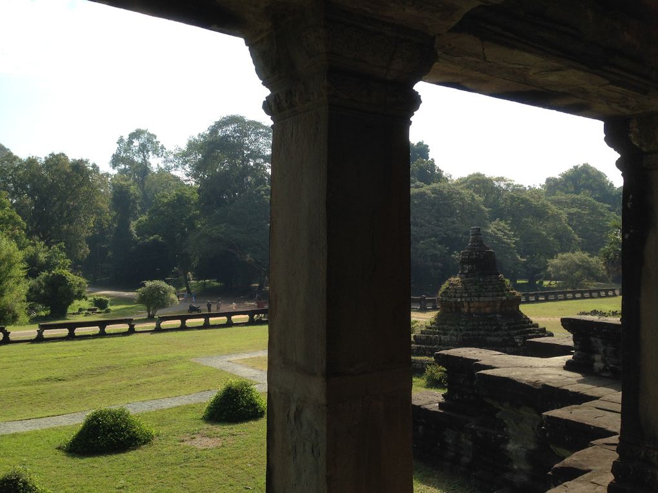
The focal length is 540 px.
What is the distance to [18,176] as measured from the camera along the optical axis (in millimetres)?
36250

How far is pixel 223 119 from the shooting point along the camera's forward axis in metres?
41.8

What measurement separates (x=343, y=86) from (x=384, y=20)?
0.28m

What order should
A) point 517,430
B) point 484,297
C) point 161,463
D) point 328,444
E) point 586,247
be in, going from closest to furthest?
1. point 328,444
2. point 517,430
3. point 161,463
4. point 484,297
5. point 586,247

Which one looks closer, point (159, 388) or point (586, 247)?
point (159, 388)

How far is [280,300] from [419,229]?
33675mm

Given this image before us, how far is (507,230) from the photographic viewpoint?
37781 mm

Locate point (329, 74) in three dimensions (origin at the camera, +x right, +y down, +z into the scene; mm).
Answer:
(3, -579, 1829)

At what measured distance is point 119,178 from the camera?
54500 mm

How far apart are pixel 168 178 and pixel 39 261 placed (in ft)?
116

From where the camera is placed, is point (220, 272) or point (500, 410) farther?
point (220, 272)

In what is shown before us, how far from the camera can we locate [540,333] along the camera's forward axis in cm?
1427

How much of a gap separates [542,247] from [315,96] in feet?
133

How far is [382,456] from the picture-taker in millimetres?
1916

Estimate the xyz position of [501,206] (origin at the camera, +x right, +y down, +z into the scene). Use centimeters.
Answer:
(1345, -312, 4241)

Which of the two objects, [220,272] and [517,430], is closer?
[517,430]

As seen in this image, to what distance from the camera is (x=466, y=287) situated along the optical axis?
1478cm

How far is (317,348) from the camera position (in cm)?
183

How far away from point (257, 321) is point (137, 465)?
15439 millimetres

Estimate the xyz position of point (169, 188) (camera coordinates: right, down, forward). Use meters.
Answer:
(-18.45, -6.71, 62.84)

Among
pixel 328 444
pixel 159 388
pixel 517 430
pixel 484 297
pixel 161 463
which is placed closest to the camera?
pixel 328 444

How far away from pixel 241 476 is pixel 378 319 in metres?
4.92

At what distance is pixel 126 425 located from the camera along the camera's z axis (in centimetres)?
725
